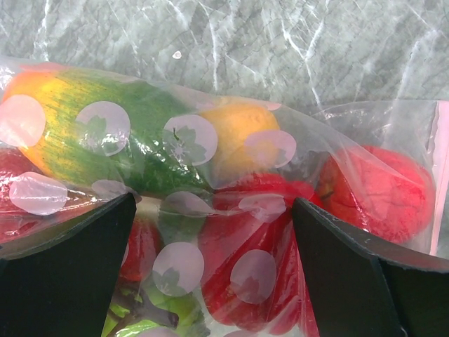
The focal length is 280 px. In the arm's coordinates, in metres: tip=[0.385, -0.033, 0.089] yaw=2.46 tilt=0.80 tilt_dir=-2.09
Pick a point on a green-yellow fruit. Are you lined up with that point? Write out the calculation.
Green-yellow fruit: pixel (105, 133)
Where the gripper would land if lowered vertically: (212, 202)
Gap right in the picture ≈ -0.050 m
Gap up in the picture ≈ 0.037 m
Picture right, in the arm's axes = (cos(yaw), sin(yaw)) = (cos(2.46), sin(2.46)) = (-0.777, 0.630)
Picture up, in the arm's axes = (-sin(yaw), cos(yaw)) = (-0.630, -0.777)
Move = gap right × picture right + gap up × picture up = -0.050 × (-0.777, 0.630) + 0.037 × (-0.630, -0.777) = (0.016, -0.060) m
Target = tip + move = (0.385, -0.033) + (0.016, -0.060) = (0.401, -0.093) m
Distance to move = √(0.016² + (-0.060)²) = 0.062 m
Lined up (within 0.02 m)? 0.062 ≥ 0.02, so no
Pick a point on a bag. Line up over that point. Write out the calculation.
Bag: pixel (210, 151)
Where the gripper would land if lowered vertically: (212, 202)
Gap right in the picture ≈ 0.000 m
Gap up in the picture ≈ 0.028 m
Picture right, in the arm's axes = (cos(yaw), sin(yaw)) = (cos(2.46), sin(2.46)) = (-0.777, 0.630)
Picture up, in the arm's axes = (-sin(yaw), cos(yaw)) = (-0.630, -0.777)
Move = gap right × picture right + gap up × picture up = 0.000 × (-0.777, 0.630) + 0.028 × (-0.630, -0.777) = (-0.018, -0.022) m
Target = tip + move = (0.385, -0.033) + (-0.018, -0.022) = (0.367, -0.055) m
Distance to move = √((-0.018)² + (-0.022)²) = 0.028 m
Already lined up (within 0.02 m)? 0.028 ≥ 0.02, so no
